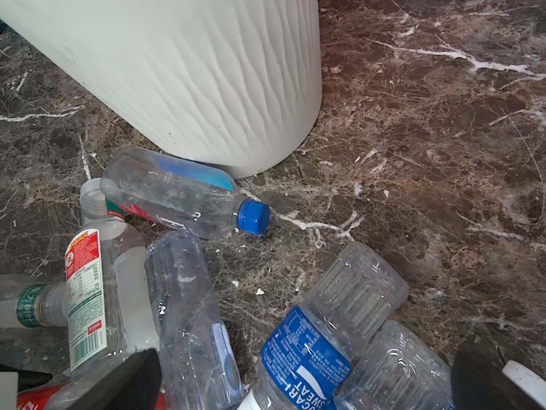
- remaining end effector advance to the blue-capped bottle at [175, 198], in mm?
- 203 mm along the approach axis.
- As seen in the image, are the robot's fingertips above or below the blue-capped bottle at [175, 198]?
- The robot's fingertips appear below the blue-capped bottle at [175, 198] in the image.
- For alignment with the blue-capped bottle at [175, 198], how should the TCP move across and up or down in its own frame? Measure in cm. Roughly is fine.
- The gripper should go 12 cm to the left and 5 cm down.
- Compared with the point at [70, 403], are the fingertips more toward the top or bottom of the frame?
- The fingertips are closer to the top edge than the point at [70, 403].
